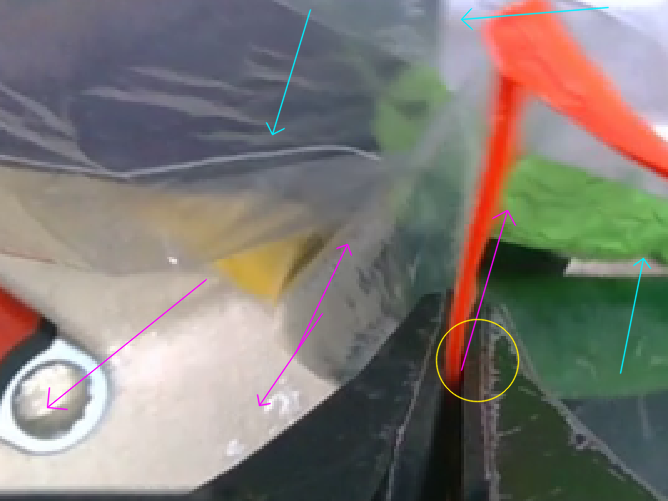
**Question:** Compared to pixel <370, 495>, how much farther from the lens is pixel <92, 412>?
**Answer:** 21.8 centimetres

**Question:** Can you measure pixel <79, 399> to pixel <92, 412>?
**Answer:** 0.6 centimetres

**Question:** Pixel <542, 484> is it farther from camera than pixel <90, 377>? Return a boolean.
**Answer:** False

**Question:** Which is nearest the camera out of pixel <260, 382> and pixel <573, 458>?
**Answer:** Pixel <573, 458>

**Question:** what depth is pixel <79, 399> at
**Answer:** 29.5 centimetres

